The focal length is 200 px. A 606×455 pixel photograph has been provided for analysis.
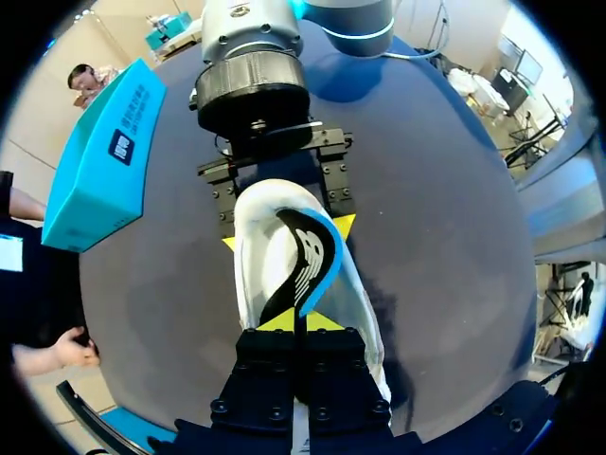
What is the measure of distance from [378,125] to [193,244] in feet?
0.971

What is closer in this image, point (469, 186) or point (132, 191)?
point (469, 186)

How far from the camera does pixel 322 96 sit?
0.258 meters

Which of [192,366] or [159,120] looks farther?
[159,120]

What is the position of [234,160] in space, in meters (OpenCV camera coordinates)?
(-0.056, -0.060, 0.154)

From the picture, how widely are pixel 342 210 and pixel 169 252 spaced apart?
0.755 feet

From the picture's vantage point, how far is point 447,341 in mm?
171

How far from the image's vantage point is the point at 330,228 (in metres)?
0.112

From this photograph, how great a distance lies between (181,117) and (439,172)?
448mm

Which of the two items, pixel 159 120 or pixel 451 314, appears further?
pixel 159 120

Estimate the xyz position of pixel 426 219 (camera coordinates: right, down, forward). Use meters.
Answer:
(0.150, -0.015, 0.206)

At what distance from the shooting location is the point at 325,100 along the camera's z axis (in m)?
0.256

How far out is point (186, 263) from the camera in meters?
0.226

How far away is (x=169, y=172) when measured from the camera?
260mm

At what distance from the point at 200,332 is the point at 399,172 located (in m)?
0.321

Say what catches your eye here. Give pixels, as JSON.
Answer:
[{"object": "probably floppy insole", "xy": [305, 250]}]

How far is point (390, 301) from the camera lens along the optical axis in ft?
0.633

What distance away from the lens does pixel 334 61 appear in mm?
279
